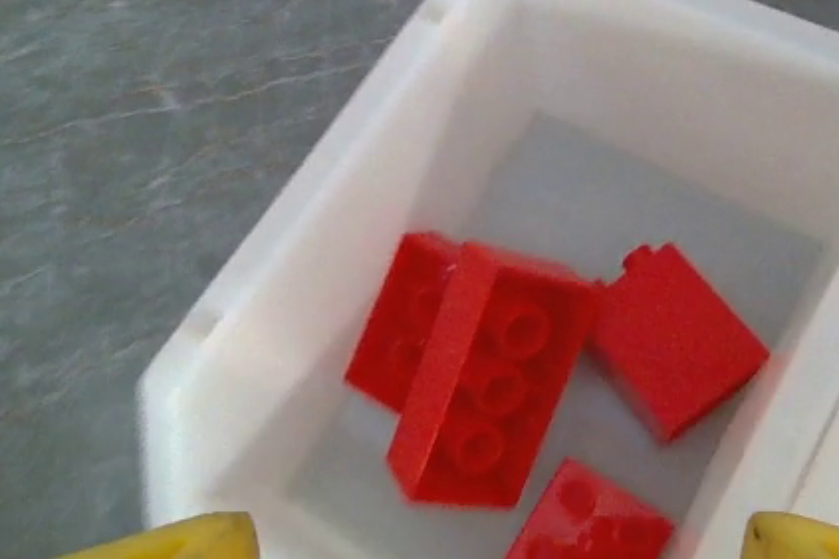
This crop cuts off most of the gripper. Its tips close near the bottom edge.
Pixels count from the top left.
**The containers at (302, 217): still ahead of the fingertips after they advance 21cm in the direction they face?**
No.

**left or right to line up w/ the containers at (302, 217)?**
left

